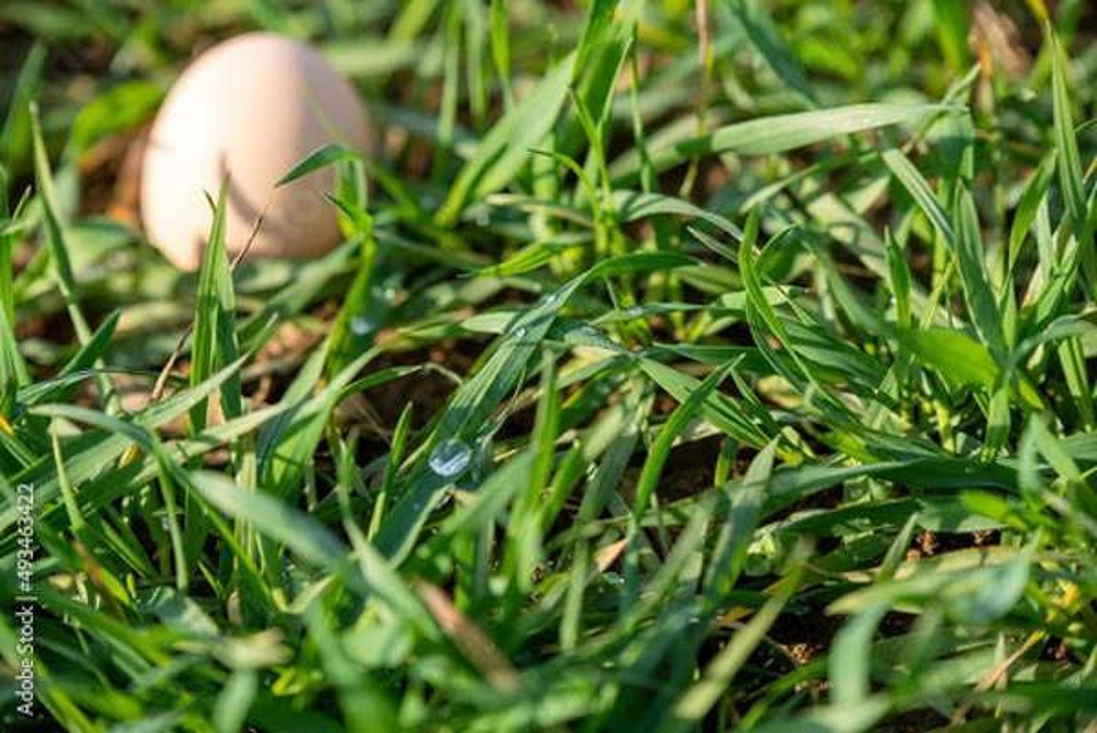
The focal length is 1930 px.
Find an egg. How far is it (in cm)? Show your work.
Location: (249, 148)
Endpoints: (170, 260), (319, 53)
Size in the image = √((319 - 170)² + (260 - 53)²) = 255 px
Real size ≈ 5.2 cm
Distance from the camera = focal length · real size / size in the image = 1930 · 5.2 / 255 = 39.4 cm
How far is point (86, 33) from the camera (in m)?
0.482
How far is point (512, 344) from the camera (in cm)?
33.7
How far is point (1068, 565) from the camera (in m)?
0.316
